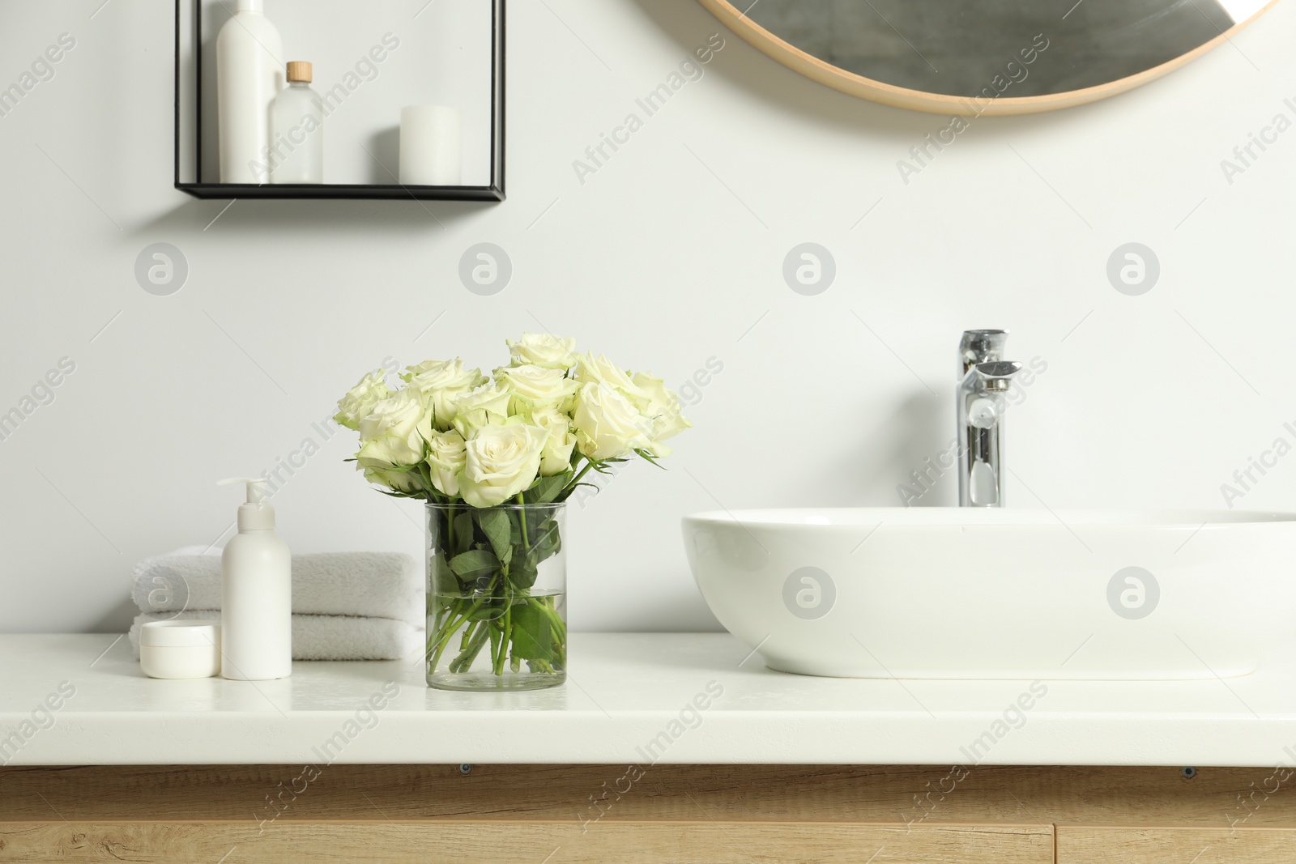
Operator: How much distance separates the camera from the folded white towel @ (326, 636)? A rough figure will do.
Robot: 1.32 m
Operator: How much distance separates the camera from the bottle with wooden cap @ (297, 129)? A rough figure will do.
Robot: 1.52 m
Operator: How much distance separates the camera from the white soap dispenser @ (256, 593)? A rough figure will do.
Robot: 1.24 m
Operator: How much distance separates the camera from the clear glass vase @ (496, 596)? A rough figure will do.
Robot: 1.19 m
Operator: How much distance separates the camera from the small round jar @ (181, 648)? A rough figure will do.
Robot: 1.23 m
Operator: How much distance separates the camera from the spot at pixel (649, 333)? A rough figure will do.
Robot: 1.55 m
